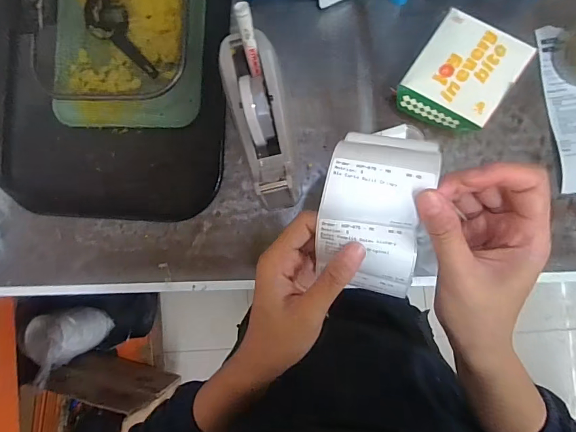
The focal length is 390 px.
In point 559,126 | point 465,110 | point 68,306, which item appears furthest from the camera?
point 68,306

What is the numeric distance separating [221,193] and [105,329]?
854 mm

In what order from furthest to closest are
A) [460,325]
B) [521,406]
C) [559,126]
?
[559,126], [521,406], [460,325]

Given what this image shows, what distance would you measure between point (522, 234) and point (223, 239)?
38.7 cm

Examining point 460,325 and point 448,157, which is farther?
point 448,157

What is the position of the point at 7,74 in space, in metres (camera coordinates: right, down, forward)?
(-0.424, -0.213, 0.564)

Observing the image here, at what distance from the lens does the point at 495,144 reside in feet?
1.708

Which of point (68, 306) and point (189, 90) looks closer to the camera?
point (189, 90)

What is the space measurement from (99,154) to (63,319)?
27.22 inches

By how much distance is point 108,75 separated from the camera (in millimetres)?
535

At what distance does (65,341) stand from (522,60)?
46.04 inches

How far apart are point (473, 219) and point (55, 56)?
57.8 centimetres

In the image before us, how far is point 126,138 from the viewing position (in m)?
0.554

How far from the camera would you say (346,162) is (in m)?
0.243

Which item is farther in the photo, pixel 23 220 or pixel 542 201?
pixel 23 220

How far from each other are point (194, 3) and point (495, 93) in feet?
1.299

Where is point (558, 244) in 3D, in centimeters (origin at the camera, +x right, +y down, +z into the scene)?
(34.5, 3.7, 52.9)

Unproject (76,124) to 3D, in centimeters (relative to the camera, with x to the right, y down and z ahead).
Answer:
(-30.5, -13.1, 54.5)

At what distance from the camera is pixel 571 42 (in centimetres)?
49.4

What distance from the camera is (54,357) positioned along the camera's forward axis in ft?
3.332

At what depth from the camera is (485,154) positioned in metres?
0.524

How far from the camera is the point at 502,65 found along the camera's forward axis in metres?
0.463

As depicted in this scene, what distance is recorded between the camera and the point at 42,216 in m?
0.554
